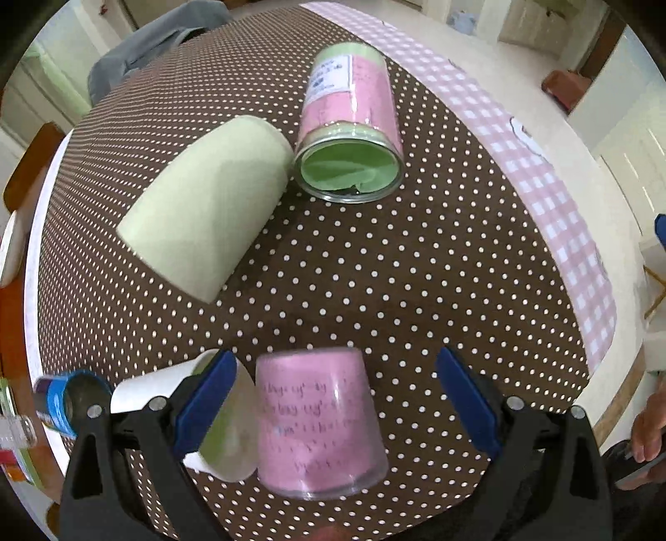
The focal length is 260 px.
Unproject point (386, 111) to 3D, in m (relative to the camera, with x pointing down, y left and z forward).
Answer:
(-0.094, -0.029, 0.119)

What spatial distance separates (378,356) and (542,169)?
234 millimetres

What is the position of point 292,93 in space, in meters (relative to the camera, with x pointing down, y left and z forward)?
(-0.178, 0.041, 0.196)

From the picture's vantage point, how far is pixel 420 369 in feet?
0.455

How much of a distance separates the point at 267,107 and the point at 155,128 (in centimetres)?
14.6

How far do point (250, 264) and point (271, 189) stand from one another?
1.97 inches

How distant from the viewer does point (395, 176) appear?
12.7 cm

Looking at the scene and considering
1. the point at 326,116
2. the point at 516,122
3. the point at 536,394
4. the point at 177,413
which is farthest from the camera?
the point at 516,122

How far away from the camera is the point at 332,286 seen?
0.497 feet

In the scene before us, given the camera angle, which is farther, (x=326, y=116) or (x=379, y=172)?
(x=379, y=172)

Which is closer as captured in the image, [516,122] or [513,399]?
[513,399]

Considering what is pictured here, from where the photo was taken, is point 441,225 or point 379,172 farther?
point 441,225

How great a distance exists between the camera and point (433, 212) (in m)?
0.160

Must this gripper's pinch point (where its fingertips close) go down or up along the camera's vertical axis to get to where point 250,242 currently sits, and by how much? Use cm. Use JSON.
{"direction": "up", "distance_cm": 5.5}

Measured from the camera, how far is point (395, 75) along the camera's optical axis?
20.0 centimetres

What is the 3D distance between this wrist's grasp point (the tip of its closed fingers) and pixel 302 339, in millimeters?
23

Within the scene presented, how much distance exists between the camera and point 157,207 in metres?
0.092

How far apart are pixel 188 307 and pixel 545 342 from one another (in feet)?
0.827

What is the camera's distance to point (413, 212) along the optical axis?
161mm

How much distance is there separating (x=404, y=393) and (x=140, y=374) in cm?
18.5

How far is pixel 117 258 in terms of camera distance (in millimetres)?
163

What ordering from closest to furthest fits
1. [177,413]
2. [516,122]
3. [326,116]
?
[177,413], [326,116], [516,122]

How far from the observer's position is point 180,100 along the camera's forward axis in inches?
8.29

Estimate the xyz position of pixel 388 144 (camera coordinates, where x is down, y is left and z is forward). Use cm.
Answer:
(-6.5, -2.6, 11.0)

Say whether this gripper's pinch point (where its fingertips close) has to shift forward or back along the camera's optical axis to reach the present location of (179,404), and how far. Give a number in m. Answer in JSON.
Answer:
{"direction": "back", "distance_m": 0.065}

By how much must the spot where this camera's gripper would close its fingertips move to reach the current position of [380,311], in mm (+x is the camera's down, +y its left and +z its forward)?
(-15, -27, 17)

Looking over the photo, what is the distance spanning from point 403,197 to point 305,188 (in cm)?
6.8
